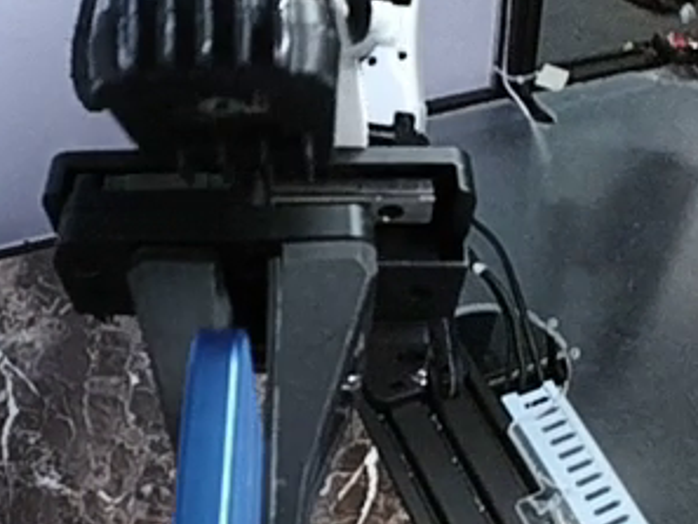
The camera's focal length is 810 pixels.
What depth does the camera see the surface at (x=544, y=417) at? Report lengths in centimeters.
around 50.0 cm
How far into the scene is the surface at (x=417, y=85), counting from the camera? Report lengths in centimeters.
around 46.4 cm
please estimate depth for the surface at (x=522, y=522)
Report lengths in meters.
around 0.445 m
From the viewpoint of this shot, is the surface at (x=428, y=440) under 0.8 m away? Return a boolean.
true
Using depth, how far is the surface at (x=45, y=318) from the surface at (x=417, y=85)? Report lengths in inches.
around 12.4 in
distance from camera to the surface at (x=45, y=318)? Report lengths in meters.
around 0.560 m
